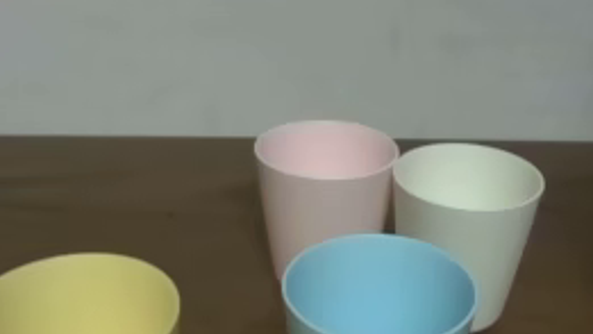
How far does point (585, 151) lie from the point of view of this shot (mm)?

599 mm

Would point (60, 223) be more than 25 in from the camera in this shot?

No

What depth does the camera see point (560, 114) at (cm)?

59.4 cm

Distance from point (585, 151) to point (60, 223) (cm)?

40.9 cm

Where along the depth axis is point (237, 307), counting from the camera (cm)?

40.8 cm

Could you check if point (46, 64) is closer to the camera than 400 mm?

No

